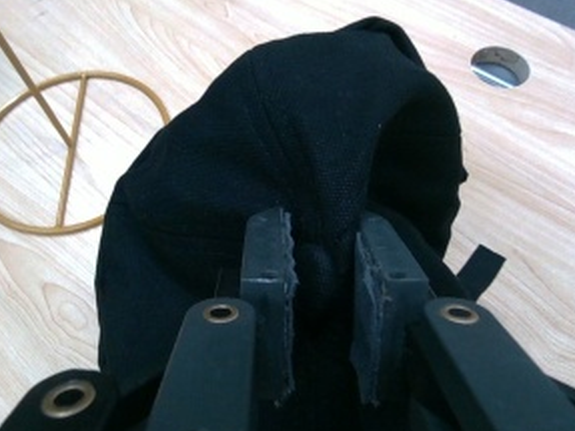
For this image, determine the depth of the point at 37,111.
Answer:
363 mm
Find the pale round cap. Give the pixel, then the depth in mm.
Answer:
no pale round cap in this image
Find the cap and give the pixel.
Answer:
283,157
